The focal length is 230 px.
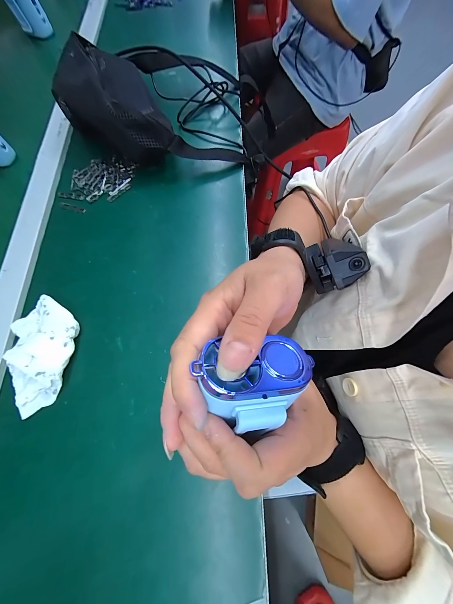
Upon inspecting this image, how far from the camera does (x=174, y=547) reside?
0.700ft

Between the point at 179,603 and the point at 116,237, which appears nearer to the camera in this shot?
the point at 179,603

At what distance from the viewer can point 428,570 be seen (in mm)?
175

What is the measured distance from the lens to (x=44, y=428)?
9.98 inches

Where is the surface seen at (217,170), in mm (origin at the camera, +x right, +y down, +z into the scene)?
(-16, -213, 387)

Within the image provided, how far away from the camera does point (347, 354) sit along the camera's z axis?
8.10 inches

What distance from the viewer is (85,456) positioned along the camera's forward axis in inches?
9.51

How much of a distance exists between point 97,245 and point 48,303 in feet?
0.33

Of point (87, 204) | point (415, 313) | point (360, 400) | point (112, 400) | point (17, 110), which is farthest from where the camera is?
point (17, 110)

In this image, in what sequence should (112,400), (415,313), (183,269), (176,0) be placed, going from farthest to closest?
(176,0) > (183,269) > (112,400) > (415,313)

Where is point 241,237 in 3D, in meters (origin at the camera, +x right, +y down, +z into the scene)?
(0.021, -0.089, 0.331)

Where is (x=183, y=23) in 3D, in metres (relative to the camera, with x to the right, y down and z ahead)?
(-0.110, -0.702, 0.610)

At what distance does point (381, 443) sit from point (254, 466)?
0.12 meters

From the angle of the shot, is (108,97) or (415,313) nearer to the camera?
(415,313)

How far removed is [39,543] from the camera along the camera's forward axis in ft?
0.71

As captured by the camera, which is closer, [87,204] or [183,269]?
[183,269]

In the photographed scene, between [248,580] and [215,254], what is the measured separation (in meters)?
0.34

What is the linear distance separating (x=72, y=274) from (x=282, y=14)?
1.80 m

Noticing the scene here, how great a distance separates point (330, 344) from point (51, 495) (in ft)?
1.02

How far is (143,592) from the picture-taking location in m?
0.20

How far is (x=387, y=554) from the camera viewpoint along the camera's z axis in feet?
0.61

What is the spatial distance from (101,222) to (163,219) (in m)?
0.09

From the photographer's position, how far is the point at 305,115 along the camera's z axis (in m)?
0.69
